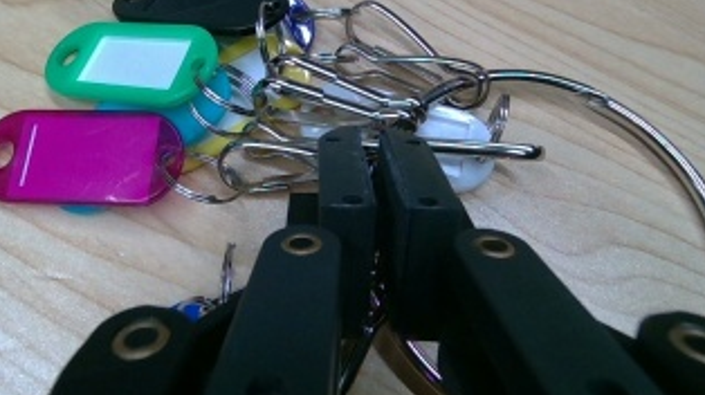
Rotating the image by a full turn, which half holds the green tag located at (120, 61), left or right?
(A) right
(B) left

(B)

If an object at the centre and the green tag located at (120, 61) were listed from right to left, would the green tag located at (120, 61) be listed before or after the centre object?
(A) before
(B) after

(B)

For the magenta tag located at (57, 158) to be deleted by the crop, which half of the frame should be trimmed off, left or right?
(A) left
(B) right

(A)

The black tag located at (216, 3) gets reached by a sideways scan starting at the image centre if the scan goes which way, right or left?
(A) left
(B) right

(A)

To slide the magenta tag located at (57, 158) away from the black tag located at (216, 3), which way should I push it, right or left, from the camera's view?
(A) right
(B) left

(B)

